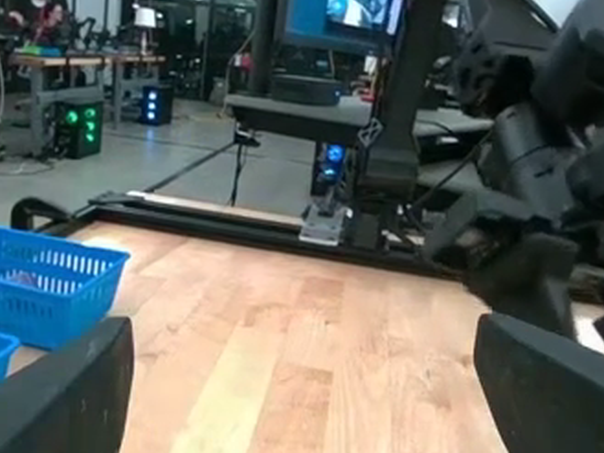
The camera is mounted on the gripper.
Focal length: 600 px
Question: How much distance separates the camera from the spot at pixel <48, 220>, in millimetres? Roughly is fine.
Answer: Approximately 715 millimeters.

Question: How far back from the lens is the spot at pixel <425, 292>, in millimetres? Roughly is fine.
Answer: Approximately 696 millimeters.

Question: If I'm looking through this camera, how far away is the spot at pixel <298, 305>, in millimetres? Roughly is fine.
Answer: Approximately 612 millimeters.

